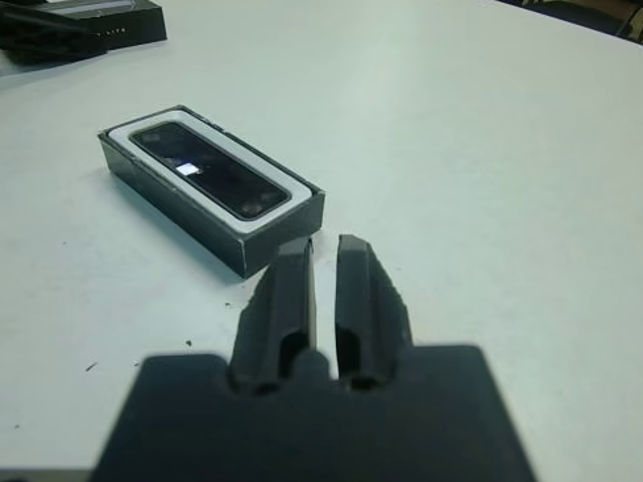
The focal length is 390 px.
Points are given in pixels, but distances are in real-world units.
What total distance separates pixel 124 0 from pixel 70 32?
0.07 metres

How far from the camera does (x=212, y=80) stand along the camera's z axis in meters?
0.30

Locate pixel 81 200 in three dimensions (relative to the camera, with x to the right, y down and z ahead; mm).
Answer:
(-114, -19, 186)

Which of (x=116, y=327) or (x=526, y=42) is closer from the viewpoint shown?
(x=116, y=327)

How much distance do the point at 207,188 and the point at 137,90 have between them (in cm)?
15.4

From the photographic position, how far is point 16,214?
0.18 metres

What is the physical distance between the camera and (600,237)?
201 mm

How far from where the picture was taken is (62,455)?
10.7 cm

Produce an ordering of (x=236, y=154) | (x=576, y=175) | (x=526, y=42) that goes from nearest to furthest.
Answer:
(x=236, y=154)
(x=576, y=175)
(x=526, y=42)

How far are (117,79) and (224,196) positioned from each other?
0.18m

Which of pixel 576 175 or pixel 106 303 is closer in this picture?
pixel 106 303

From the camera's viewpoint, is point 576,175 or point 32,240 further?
point 576,175

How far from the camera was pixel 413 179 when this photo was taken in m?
0.23

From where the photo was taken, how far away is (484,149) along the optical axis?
25.7 cm

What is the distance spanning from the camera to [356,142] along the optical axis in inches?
9.82

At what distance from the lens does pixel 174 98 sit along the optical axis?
271 millimetres

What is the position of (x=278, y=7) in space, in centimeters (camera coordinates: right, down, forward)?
(-4.8, -26.0, 45.0)

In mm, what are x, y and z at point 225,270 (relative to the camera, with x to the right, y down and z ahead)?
(-40, 12, 162)

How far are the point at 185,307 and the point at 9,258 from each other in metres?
0.08

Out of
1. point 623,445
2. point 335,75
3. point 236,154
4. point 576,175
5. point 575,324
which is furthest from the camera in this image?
point 335,75

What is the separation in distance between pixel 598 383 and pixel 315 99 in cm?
24.0

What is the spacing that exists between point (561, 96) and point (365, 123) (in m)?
0.19

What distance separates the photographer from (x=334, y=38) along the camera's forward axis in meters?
0.39
